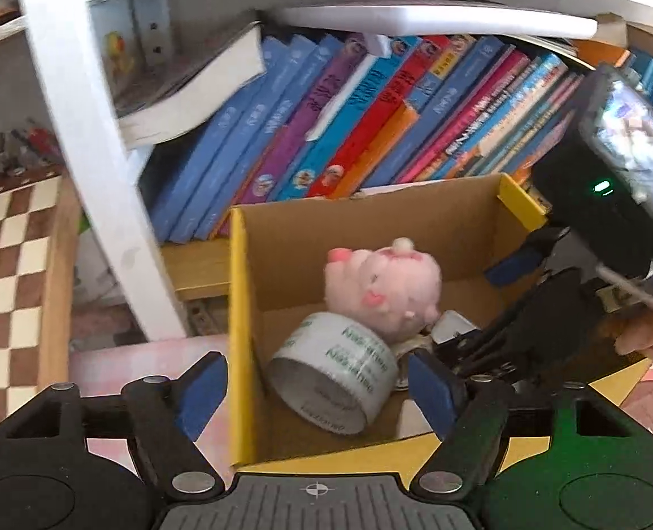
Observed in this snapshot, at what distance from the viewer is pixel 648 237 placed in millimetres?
114

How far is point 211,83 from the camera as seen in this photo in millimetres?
287

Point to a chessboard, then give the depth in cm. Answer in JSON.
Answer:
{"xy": [1, 291], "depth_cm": 27.3}

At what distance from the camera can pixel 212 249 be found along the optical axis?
41.4 centimetres

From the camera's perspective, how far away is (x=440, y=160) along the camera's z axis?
16.04 inches

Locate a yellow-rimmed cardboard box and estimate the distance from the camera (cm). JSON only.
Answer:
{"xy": [235, 319], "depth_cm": 23.3}

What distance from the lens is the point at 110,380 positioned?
34.0 cm

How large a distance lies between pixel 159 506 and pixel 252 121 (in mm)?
350

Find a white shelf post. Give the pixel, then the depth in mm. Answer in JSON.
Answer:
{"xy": [91, 150], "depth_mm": 255}

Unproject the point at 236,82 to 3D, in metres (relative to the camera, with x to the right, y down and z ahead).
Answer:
(-0.068, -0.138, 0.292)

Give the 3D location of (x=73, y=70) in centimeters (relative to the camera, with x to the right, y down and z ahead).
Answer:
(-16.5, -12.7, 21.8)

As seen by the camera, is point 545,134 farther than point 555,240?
Yes

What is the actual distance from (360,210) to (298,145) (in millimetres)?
91

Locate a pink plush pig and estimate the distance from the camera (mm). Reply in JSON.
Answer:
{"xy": [383, 285], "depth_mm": 267}

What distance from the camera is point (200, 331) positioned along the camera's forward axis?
38.9cm

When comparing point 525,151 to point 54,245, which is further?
point 525,151

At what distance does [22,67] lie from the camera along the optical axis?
0.432 m

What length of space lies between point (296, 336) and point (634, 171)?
215 millimetres

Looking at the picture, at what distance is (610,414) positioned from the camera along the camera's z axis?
7.4cm

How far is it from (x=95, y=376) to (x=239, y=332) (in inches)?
8.35

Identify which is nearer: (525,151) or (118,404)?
(118,404)
